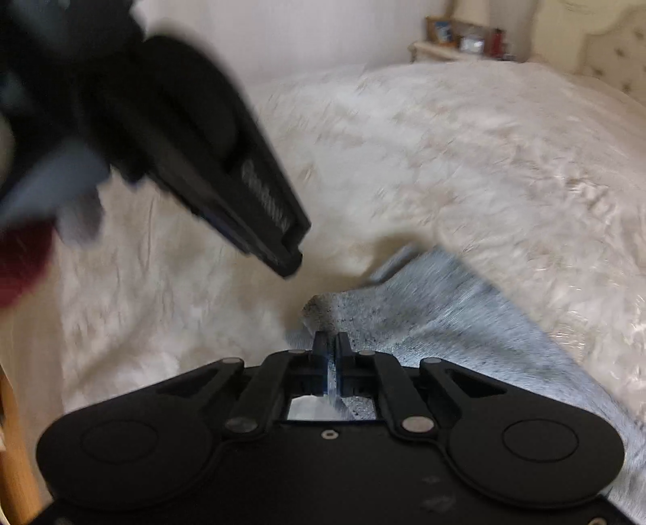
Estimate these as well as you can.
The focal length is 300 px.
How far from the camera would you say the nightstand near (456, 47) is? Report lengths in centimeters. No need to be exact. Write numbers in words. one hundred nineteen centimetres
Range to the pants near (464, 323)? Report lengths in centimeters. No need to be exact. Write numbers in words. seventeen centimetres
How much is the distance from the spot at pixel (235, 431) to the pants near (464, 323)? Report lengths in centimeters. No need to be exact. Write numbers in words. sixteen centimetres
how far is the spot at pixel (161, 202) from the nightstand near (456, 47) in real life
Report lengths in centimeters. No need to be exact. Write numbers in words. one hundred sixty-eight centimetres
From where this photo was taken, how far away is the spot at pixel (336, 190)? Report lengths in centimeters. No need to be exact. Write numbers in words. twenty-seven centimetres
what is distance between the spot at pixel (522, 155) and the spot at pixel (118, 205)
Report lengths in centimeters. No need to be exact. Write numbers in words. fifty centimetres
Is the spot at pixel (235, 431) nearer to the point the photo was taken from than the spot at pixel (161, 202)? yes
